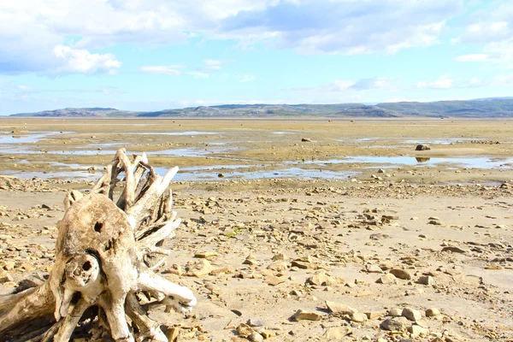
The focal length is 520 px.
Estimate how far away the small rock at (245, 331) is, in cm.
550.4
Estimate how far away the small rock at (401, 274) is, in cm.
758.6
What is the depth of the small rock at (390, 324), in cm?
569.1
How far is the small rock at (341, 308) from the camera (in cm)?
607.6
